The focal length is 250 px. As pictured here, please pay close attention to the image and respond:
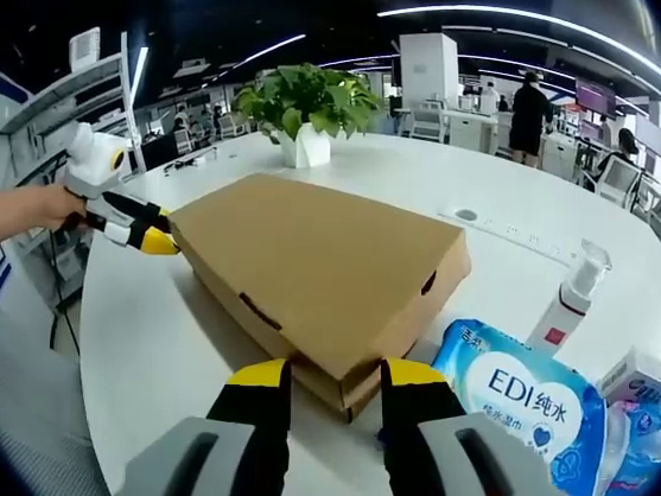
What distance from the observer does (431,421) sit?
2.33 inches

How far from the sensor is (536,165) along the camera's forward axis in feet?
5.82

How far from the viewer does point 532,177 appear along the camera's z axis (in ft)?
1.81

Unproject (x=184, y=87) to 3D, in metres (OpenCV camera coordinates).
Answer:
(-3.875, -4.262, 4.757)

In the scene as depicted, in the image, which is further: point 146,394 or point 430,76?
point 430,76

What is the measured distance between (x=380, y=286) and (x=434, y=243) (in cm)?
5.6

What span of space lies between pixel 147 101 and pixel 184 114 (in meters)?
1.30

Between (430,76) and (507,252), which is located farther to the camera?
(430,76)

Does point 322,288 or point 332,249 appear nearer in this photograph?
point 322,288

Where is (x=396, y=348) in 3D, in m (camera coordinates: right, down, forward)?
(0.036, 0.055, 0.126)

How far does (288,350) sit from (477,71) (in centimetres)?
697.7

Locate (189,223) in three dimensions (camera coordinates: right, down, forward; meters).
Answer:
(-0.147, -0.026, 0.230)

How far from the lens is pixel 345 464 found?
12.1 cm

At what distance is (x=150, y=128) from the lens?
468.7 centimetres

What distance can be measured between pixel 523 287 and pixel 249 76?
729.9 centimetres

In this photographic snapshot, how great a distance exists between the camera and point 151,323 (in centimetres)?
23.8

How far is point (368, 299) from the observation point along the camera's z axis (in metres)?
0.13

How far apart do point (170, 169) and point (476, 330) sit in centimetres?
140.1

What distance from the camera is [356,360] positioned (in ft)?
0.34

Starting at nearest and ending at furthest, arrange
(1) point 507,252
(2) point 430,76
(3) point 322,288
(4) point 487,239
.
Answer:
(3) point 322,288, (1) point 507,252, (4) point 487,239, (2) point 430,76

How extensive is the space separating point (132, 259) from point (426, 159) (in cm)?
78.1

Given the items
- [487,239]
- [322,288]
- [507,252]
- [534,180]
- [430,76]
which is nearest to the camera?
[322,288]

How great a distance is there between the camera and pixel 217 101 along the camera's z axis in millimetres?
5343
